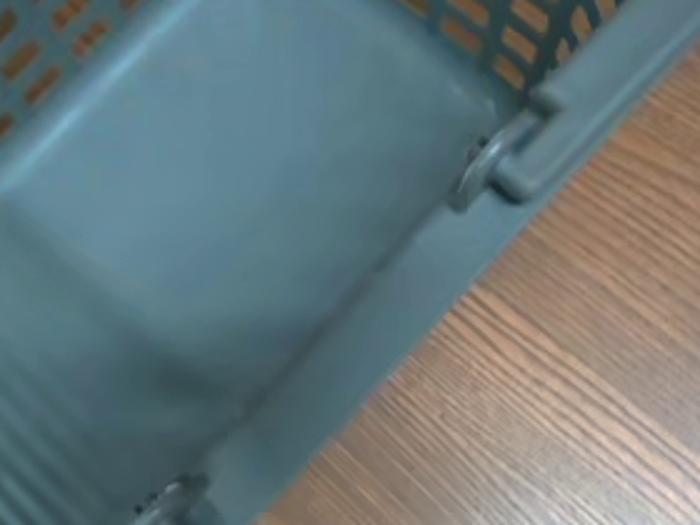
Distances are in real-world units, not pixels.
The spot at column 443, row 418 and the spot at column 241, row 161: distance? A rough figure will do. Reply in plain English.
The actual distance between the spot at column 443, row 418 and the spot at column 241, row 161 is close to 18 cm.
Estimate, in the real 3D scene, the distance from the spot at column 71, row 348 to the spot at column 666, row 178. A rough figure will do. Reply in plain English.
distance from the spot at column 71, row 348 to the spot at column 666, row 178 is roughly 33 cm
Which one is farther, camera-wise: the spot at column 191, row 498 or the spot at column 71, row 348? Reply in plain English.
Ranking the spot at column 191, row 498 and the spot at column 71, row 348 by depth, the farther comes out as the spot at column 71, row 348.
Give me the range from the camera to the spot at column 288, row 406. A rough figure will do. Reply in plain English.
Along the camera's viewing axis, the spot at column 288, row 406 is 15 cm out.
Give the depth of the spot at column 443, row 418 relative to the camera. A rough figure will do. Reply in plain English.
The spot at column 443, row 418 has a depth from the camera of 42 cm.
